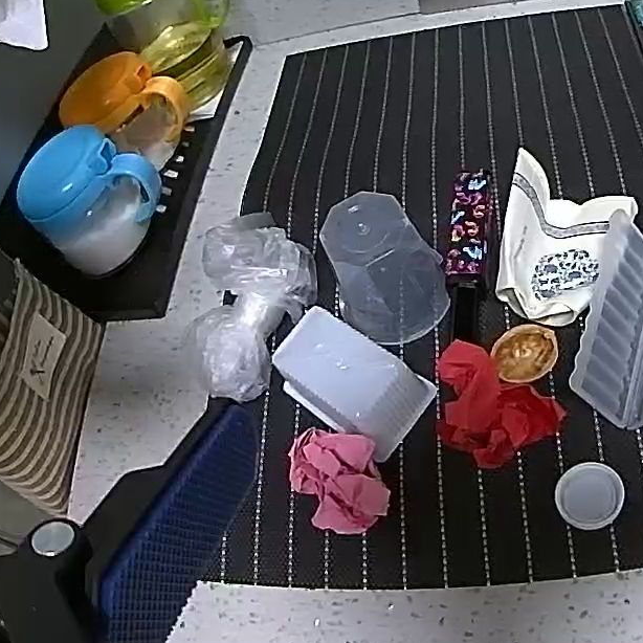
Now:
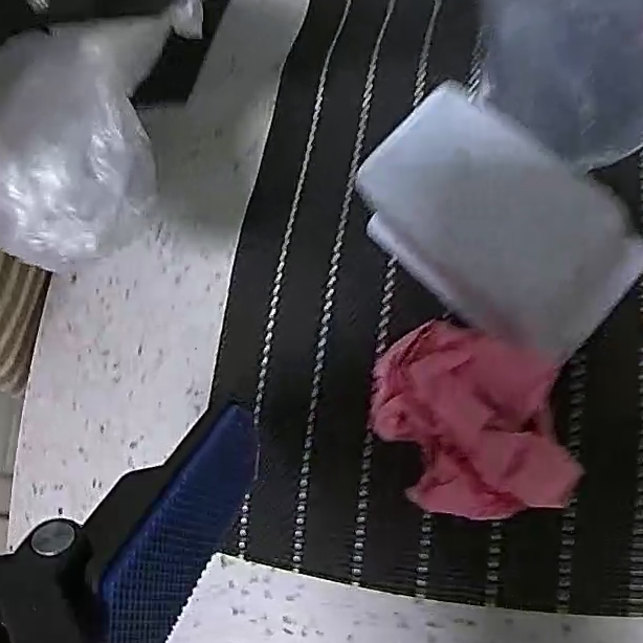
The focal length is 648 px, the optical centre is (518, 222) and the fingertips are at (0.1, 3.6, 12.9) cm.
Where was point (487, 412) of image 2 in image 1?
[342, 464]
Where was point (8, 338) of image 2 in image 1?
[56, 471]
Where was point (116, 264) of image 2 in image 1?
[130, 419]
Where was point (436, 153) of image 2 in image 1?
[312, 346]
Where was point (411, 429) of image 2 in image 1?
[309, 484]
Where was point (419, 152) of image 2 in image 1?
[303, 346]
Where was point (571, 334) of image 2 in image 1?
[397, 434]
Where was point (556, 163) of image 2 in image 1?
[376, 346]
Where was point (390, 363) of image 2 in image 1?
[295, 449]
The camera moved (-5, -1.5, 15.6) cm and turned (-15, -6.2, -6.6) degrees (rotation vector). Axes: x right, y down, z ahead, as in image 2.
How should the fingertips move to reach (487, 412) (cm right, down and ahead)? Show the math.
In image 1: (342, 464)
Lens distortion: too large to triangulate
Depth ~ 14.4 cm
Right of the camera ~ -0.7 cm
Down from the camera ~ 4.4 cm
Offset = (right, down, depth) - fingertips = (-0.7, 4.4, 14.4) - (0.1, 3.6, 12.9) = (-0.8, 0.8, 1.5) cm
Would closing now pinch that exact spot? maybe
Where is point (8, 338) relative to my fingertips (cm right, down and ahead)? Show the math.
In image 1: (56, 471)
Lens distortion: too large to triangulate
Depth ~ 20.3 cm
Right of the camera ~ -21.1 cm
Down from the camera ~ 4.8 cm
Offset = (right, down, depth) - fingertips = (-21.1, 4.8, 20.3) - (0.1, 3.6, 12.9) = (-21.2, 1.2, 7.4) cm
Would closing now pinch that exact spot? no
